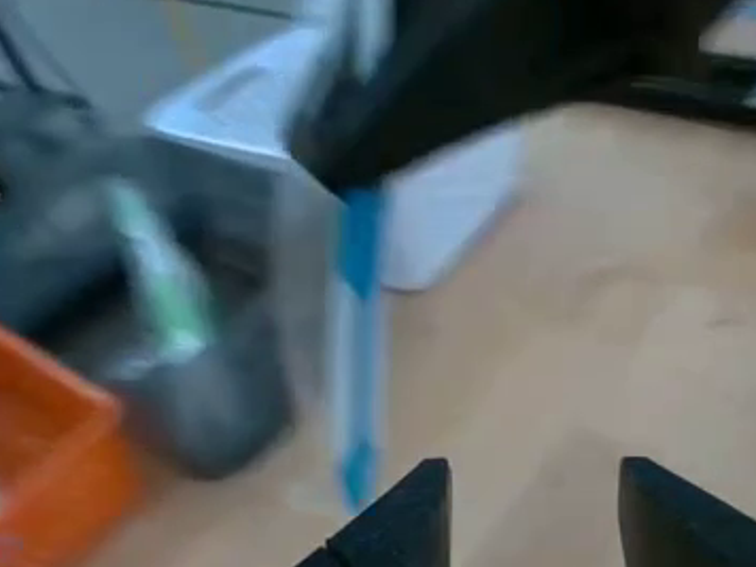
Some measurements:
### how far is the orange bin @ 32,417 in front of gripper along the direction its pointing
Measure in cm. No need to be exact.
23

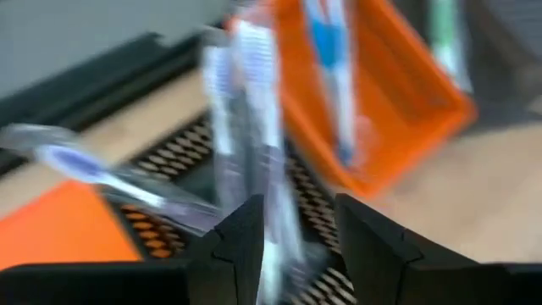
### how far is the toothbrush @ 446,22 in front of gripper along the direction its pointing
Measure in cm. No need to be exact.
17

